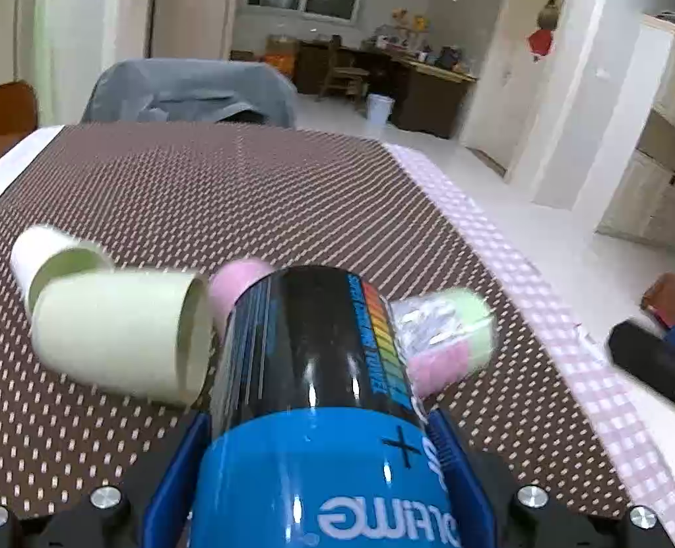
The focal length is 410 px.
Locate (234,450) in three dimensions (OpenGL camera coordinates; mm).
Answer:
(-24, -40, -85)

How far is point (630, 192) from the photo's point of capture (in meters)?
2.877

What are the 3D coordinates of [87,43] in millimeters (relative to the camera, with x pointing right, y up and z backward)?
(-1305, 1289, -1624)

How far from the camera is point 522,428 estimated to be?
272mm

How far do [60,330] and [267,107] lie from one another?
0.823 m

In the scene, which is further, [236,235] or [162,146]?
[162,146]

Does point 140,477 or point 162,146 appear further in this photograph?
point 162,146

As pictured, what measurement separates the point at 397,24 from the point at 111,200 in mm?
5139

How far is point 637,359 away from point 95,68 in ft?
8.058

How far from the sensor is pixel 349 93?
4.350m

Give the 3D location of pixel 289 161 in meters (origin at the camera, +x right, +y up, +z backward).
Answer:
(-0.070, 0.168, -0.584)

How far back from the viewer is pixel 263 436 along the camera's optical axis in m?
0.084

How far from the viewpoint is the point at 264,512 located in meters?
0.069

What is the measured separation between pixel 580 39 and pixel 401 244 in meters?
3.131

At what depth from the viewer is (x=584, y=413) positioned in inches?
11.62

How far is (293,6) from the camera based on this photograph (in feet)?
13.357

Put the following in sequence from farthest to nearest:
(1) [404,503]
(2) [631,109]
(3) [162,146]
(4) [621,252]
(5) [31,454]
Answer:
(4) [621,252], (2) [631,109], (3) [162,146], (5) [31,454], (1) [404,503]

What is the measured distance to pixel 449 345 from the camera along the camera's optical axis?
24.5 cm

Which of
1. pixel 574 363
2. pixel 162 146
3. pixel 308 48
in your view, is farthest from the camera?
pixel 308 48

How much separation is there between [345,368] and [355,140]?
702mm

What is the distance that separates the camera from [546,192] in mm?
3058

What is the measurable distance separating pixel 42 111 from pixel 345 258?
7.418 ft

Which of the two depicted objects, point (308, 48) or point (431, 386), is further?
point (308, 48)
